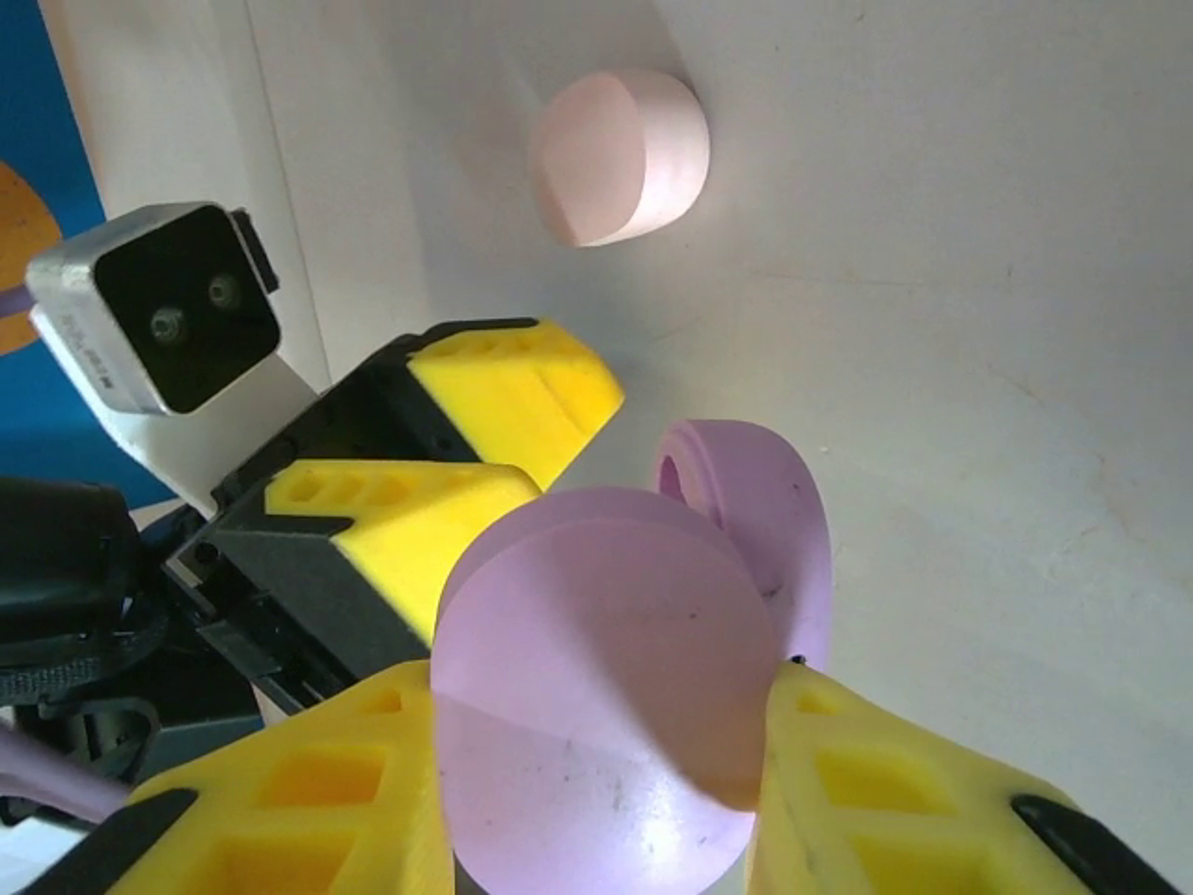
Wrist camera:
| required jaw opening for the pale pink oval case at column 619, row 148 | 39 millimeters |
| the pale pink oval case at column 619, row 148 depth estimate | 177 millimeters |
